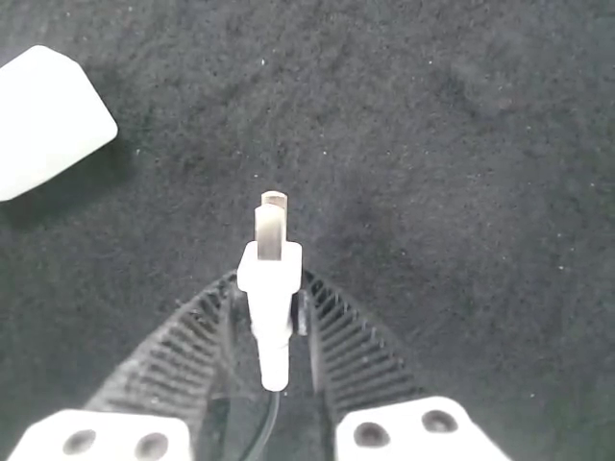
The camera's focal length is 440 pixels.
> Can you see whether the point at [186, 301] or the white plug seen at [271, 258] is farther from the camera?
the point at [186, 301]
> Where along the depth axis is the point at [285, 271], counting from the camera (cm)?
about 11.1 cm
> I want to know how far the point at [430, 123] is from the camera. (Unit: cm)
about 15.5 cm
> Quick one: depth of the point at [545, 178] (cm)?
about 15.7 cm
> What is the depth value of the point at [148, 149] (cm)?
about 15.3 cm
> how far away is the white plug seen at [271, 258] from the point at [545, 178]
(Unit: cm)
about 10.9 cm
